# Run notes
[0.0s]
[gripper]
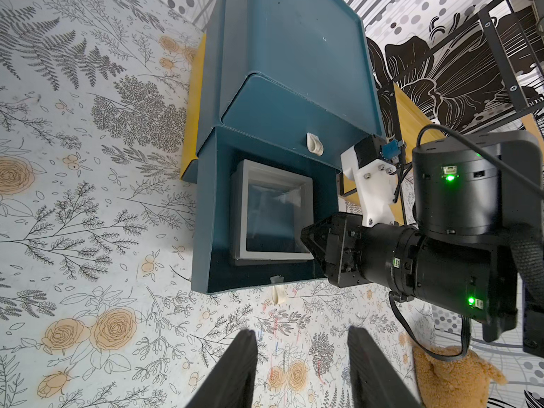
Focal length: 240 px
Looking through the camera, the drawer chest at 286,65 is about 21.6 centimetres away.
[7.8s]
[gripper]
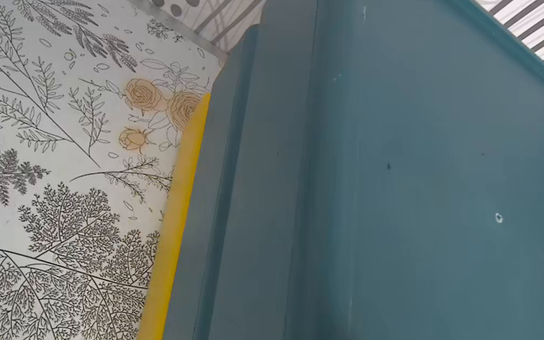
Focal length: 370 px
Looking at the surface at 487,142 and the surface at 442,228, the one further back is the surface at 487,142.
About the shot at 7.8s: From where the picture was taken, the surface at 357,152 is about 11.7 centimetres away.
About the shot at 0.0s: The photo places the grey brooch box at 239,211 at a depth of 28.8 centimetres.
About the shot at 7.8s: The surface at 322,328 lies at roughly 8.4 centimetres from the camera.
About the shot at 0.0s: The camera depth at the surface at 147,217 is 32.7 centimetres.
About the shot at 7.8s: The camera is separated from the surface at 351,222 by 10.2 centimetres.
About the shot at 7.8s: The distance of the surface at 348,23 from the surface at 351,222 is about 6.5 centimetres.
